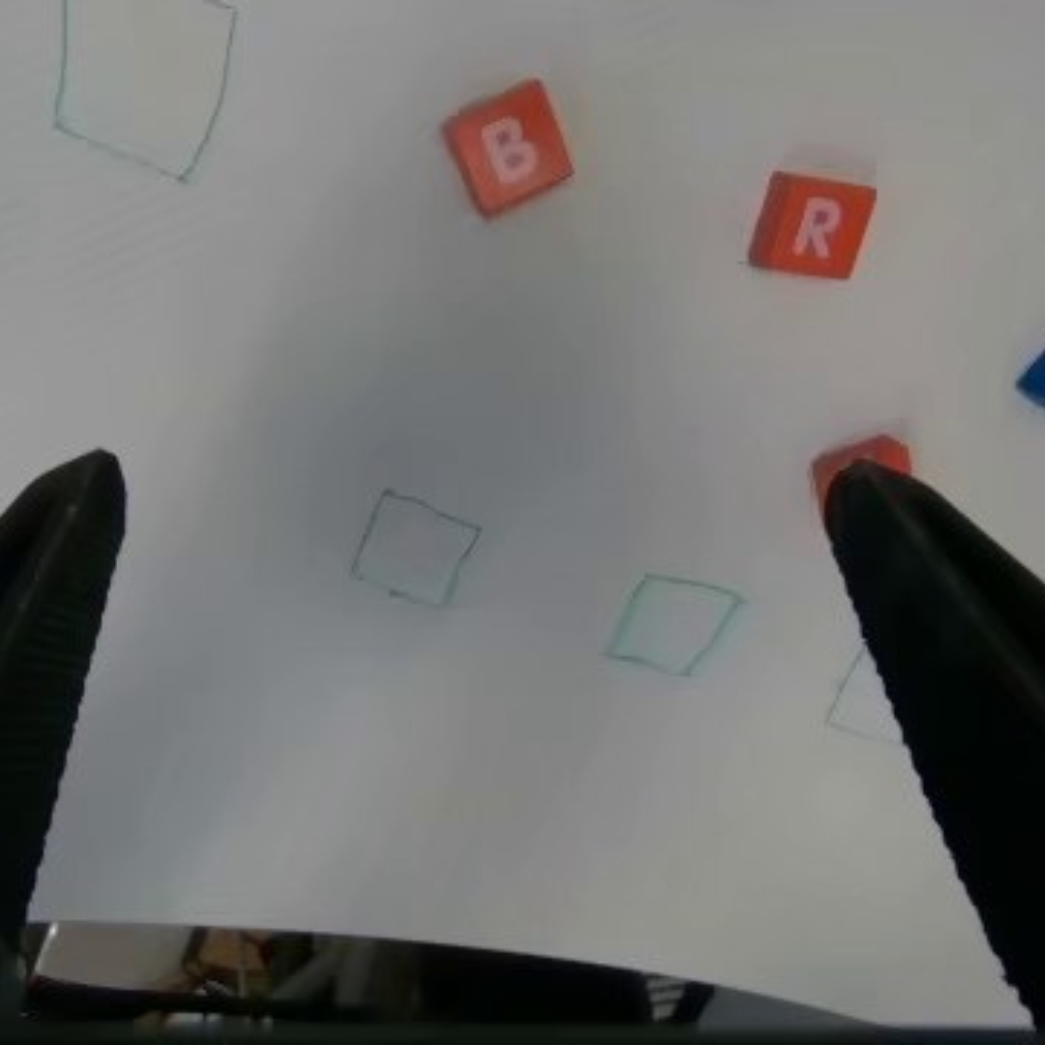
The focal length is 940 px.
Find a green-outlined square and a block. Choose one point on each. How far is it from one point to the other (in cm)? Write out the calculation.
Green-outlined square: at (680, 611), depth: about 37.3 cm
Block: at (506, 134), depth: about 27.3 cm
Gap across the image: about 16.9 cm
Depth gap = 37.3 - 27.3 = 10.0 cm
Total distance = sqrt(gap across the image^2 + depth gap^2) = sqrt(16.9^2 + 10.0^2) = 19.6 cm
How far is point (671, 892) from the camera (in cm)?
44.2
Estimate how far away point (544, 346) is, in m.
0.321
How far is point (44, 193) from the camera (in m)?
0.282
